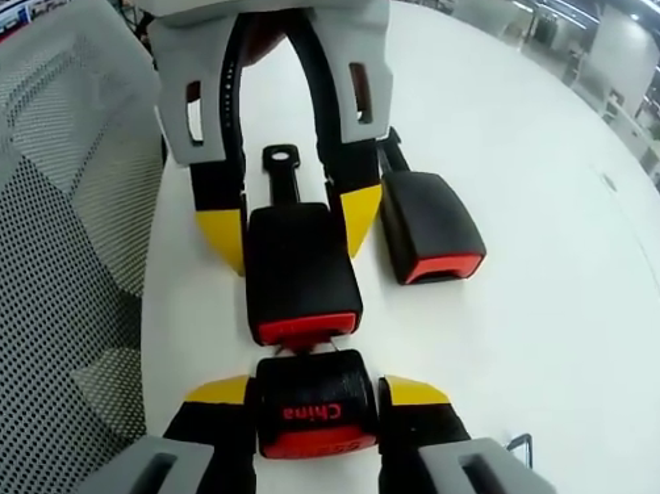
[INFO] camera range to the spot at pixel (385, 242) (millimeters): 176
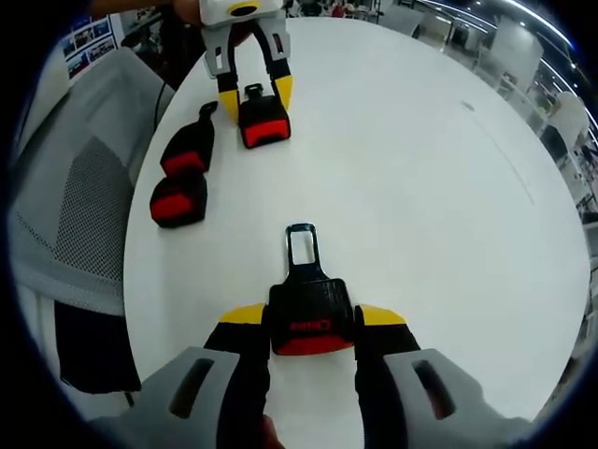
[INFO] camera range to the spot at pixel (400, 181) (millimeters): 187
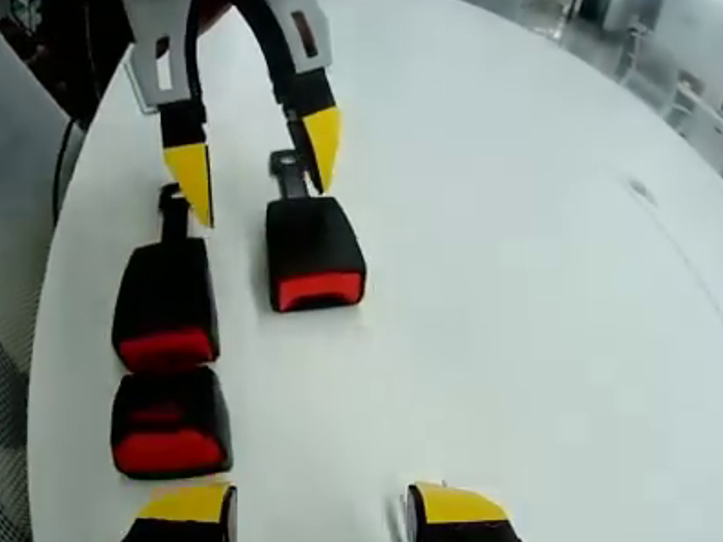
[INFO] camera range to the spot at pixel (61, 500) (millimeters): 117
